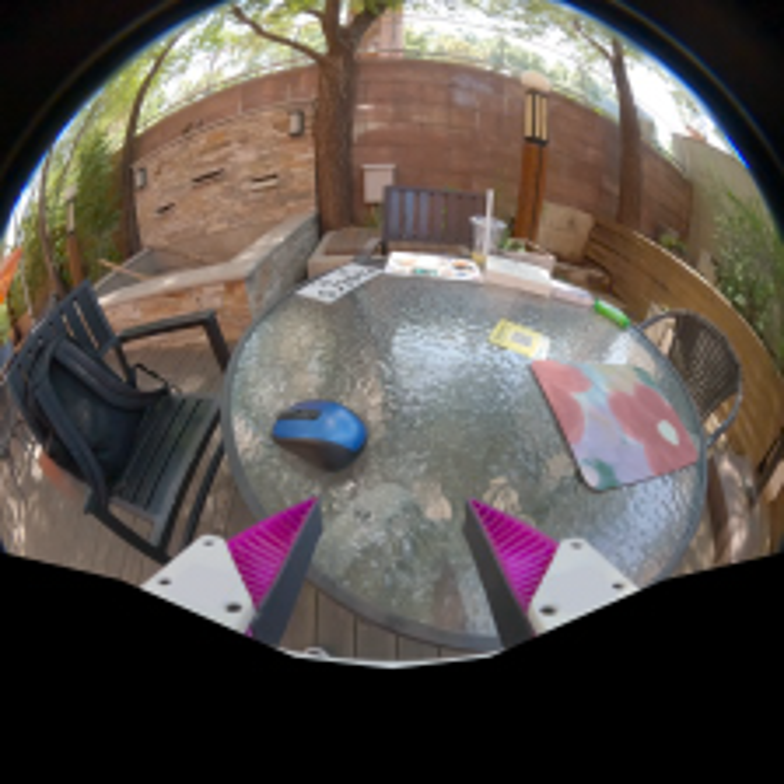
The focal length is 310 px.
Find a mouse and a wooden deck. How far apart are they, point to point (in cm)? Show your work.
Mouse: at (323, 435), depth ≈ 25.5 cm
Wooden deck: at (313, 624), depth ≈ 72.1 cm
Offset across the image ≈ 72.0 cm
Depth offset = 72.1 - 25.5 = 46.6 cm
Distance = √(offset across the image² + depth offset²) = √(72.0² + 46.6²) = 85.8 cm
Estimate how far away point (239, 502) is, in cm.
100.1
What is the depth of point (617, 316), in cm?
51.0
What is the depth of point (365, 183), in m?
2.65
